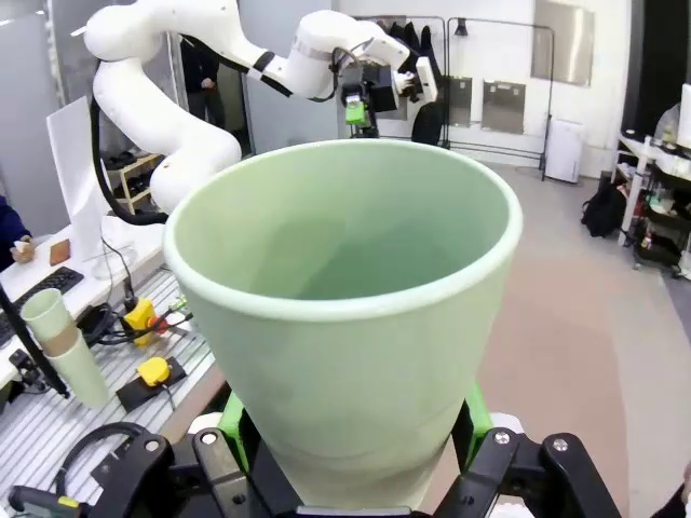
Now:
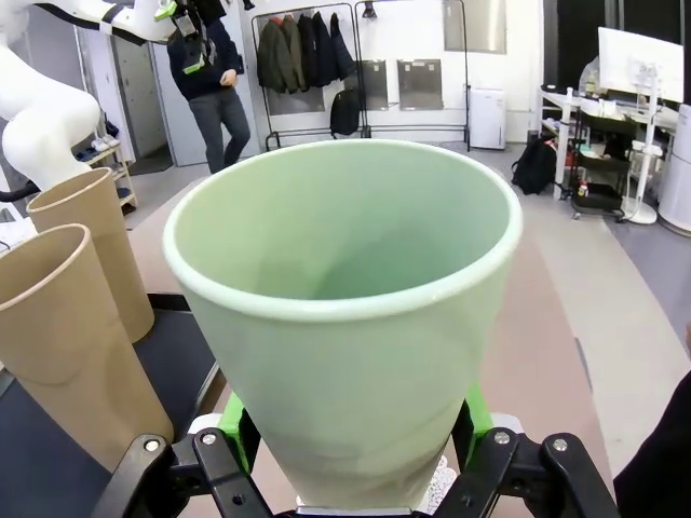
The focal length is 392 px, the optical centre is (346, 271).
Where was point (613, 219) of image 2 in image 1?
[670, 274]
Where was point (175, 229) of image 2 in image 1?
on the gripper
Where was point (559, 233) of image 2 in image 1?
[619, 282]
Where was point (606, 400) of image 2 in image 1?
[633, 452]
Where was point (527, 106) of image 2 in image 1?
[604, 142]
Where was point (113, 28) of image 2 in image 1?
[263, 76]
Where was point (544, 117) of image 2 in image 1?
[620, 161]
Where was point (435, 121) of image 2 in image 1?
[514, 145]
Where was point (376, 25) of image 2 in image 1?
[466, 42]
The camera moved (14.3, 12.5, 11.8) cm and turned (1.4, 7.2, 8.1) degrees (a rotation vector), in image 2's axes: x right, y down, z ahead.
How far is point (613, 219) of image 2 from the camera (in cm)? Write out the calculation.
Match in image 1: (670, 274)
Lens distortion: too large to triangulate
Estimated depth ≈ 219.0 cm
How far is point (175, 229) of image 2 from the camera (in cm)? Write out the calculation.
Match in image 1: it moves with the camera, so can't triangulate
Estimated depth ≈ 8.3 cm
